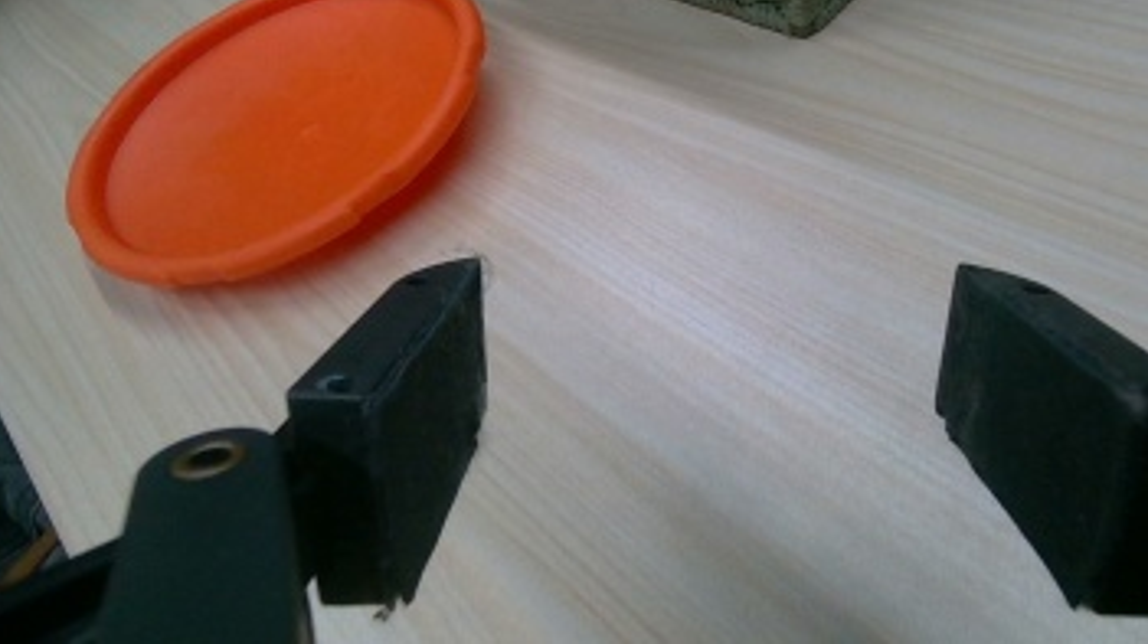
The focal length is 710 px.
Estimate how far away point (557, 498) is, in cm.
15.9
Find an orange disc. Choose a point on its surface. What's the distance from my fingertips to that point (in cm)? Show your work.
Where the fingertips would meet: at (699, 293), depth ≈ 11.2 cm
Orange disc: at (286, 116), depth ≈ 26.1 cm
Forward = object depth - fingertip depth = 26.1 - 11.2 = 14.9 cm
Right of the fingertips ≈ -14.1 cm
Down from the fingertips ≈ -5.6 cm
Straight-line distance = √(forward² + right² + down²) = √(14.9² + (-14.1)² + (-5.6)²) = 21.3 cm
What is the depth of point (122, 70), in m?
0.326
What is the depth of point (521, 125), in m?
0.243
